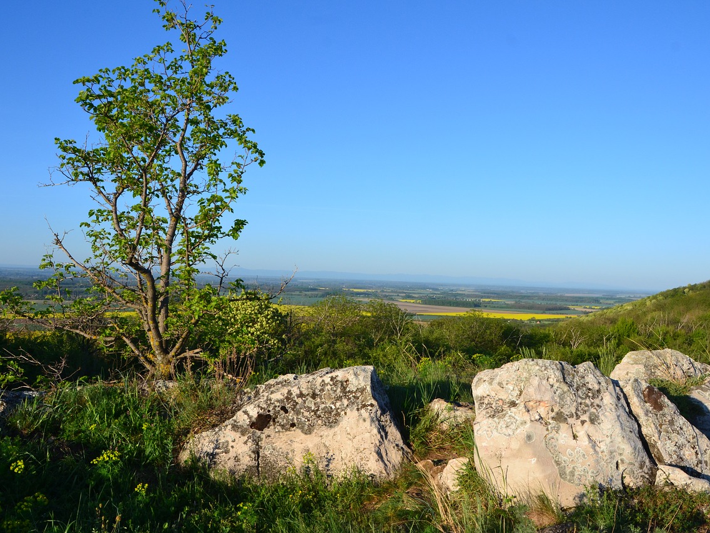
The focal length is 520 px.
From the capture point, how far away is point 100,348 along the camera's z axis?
9.40 metres

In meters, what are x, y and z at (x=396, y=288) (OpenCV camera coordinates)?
(5.55, 3.04, 70.09)

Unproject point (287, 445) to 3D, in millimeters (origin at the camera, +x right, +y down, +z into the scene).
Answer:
(-718, 1907, 5594)

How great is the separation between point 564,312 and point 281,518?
38.9 meters

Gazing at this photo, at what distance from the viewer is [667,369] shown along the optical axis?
7.45 meters

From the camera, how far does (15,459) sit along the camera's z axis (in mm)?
4954

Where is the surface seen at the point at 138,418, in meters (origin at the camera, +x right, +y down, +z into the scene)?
(-2.46, 1.73, 5.99)

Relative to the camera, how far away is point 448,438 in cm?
574

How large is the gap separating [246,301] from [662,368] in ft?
23.0

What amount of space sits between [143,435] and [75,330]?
3078 mm

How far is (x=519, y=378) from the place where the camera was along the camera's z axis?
16.7 feet

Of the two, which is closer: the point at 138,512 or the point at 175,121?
the point at 138,512

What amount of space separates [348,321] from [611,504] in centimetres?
1023

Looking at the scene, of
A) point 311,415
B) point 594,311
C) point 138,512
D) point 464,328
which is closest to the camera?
point 138,512

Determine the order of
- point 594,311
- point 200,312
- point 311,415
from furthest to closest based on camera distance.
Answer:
point 594,311 → point 200,312 → point 311,415

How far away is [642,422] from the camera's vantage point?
198 inches

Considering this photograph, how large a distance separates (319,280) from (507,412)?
6458cm

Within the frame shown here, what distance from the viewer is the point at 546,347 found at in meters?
15.4

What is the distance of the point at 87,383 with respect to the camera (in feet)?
22.5

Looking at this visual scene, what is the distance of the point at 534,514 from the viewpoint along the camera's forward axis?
14.2 feet

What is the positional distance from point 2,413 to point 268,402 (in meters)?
2.92

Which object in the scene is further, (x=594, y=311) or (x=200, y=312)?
(x=594, y=311)

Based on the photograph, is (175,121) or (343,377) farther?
(175,121)
